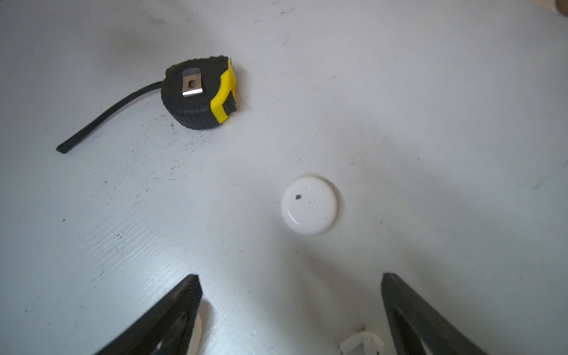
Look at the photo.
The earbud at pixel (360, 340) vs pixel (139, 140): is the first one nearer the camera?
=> yes
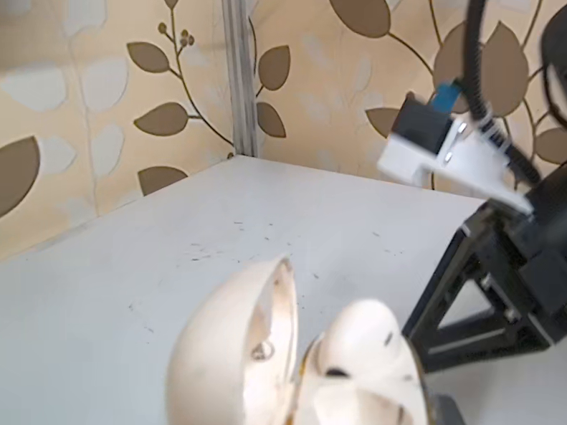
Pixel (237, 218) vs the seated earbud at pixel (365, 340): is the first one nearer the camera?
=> no
